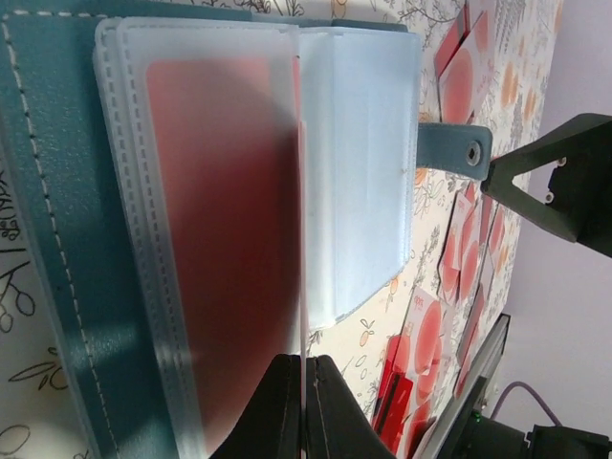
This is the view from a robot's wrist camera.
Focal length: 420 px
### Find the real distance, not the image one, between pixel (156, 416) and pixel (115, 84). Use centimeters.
~6.3 cm

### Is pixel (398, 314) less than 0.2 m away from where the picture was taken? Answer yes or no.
no

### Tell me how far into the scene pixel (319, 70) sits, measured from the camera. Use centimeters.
~11.3 cm

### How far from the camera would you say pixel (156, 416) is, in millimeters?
~82 mm

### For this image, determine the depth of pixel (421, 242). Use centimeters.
~25.5 cm

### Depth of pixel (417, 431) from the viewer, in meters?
~0.341 m

